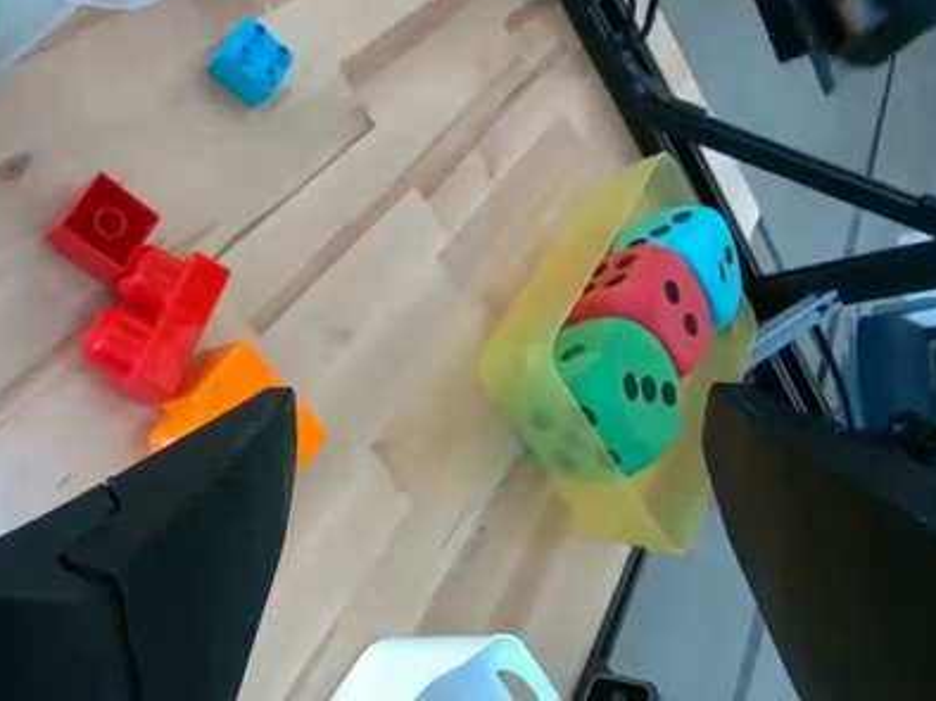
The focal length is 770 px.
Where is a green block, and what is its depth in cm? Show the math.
Location: (614, 364)
Opposite edges: (588, 322), (666, 450)
Size in the image = sqrt((666 - 588)^2 + (450 - 322)^2) = 150 px
True size ≈ 9.3 cm
Distance = focal length * true size / size in the image = 770 * 9.3 / 150 = 47.7 cm
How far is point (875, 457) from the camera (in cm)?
8.1
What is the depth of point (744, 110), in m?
3.062
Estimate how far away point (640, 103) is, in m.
0.692
